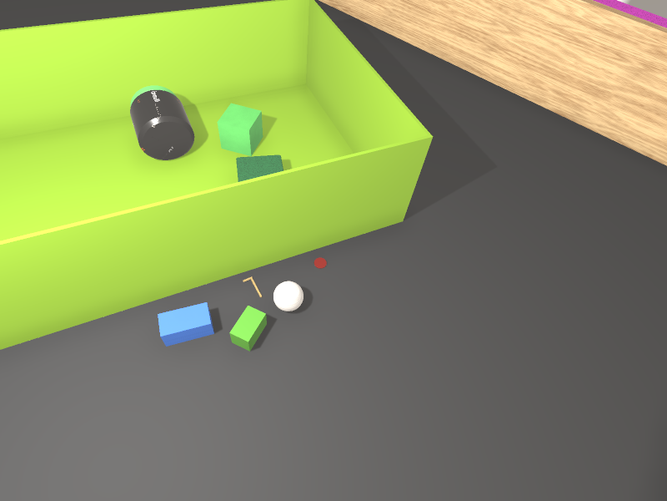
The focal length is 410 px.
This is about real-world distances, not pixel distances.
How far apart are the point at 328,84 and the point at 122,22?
34.2 centimetres

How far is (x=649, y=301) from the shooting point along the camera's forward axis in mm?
623

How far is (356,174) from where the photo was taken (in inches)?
20.76

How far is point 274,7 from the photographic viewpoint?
2.356ft

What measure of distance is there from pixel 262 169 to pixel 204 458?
1.359 feet

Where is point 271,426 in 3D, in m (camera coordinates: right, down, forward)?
(-0.071, 0.200, 0.472)

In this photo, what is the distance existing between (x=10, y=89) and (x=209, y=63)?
0.309 metres

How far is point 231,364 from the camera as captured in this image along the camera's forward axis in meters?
0.509

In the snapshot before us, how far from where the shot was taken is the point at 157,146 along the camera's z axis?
0.662 m

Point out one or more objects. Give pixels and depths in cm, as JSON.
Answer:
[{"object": "cube", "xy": [240, 129], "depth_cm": 68.2}, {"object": "jar", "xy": [161, 123], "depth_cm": 63.4}, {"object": "block", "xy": [185, 324], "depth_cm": 50.2}, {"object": "ball", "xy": [288, 296], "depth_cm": 52.9}]

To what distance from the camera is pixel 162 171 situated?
0.682 metres

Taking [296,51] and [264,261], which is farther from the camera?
[296,51]

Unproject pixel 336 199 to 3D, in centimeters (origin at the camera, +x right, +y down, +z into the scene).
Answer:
(0.4, -6.8, 54.9)

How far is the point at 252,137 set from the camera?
0.701 m

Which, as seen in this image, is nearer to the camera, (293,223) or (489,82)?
(293,223)

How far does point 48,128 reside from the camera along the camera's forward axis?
0.711 m

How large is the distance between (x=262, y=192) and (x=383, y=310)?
23.3 cm

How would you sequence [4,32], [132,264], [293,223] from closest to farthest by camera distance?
[132,264]
[293,223]
[4,32]
